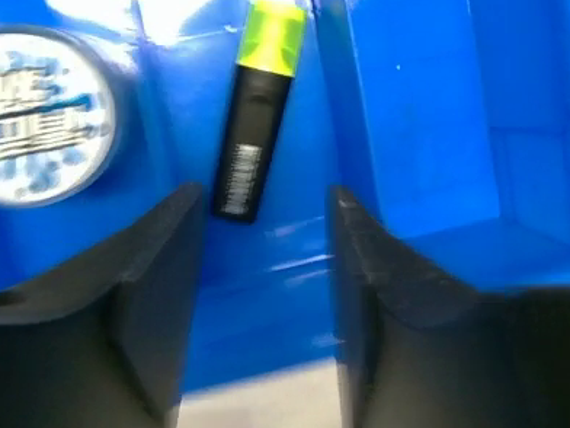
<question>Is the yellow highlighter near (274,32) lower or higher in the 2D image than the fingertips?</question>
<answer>higher</answer>
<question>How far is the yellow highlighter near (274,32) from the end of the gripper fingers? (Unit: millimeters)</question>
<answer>126 mm</answer>
